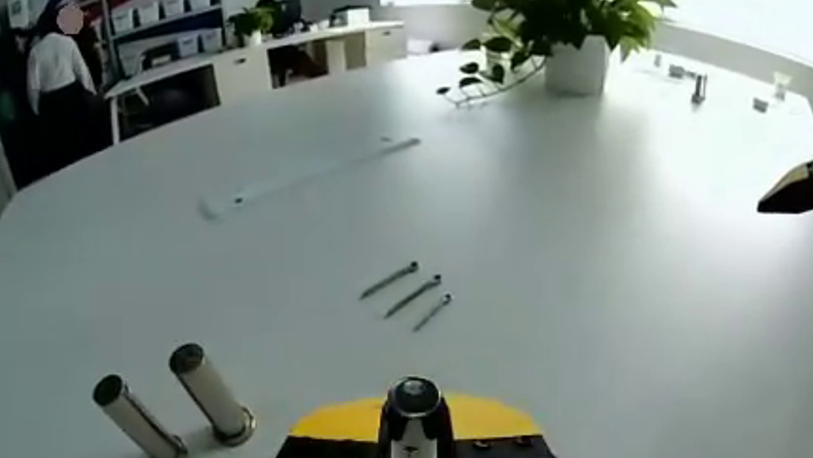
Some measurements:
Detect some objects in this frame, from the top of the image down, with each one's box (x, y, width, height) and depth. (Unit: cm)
- white storage bin: [112, 8, 22, 26]; 339.5 cm
- green potted plant: [229, 8, 43, 37]; 274.9 cm
- white storage bin: [199, 28, 26, 25]; 420.2 cm
- white storage bin: [178, 32, 21, 27]; 403.3 cm
- white cabinet: [212, 47, 60, 57]; 247.6 cm

